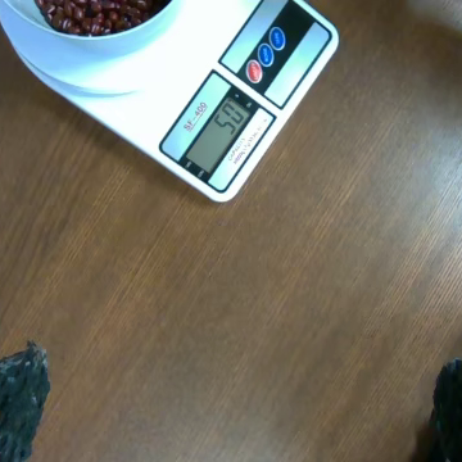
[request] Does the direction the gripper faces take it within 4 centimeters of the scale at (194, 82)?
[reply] No.
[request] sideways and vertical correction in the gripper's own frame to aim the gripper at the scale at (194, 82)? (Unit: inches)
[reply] Left 1.5 inches, up 1.5 inches.
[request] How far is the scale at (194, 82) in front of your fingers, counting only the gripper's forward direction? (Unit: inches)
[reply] 9.1 inches.
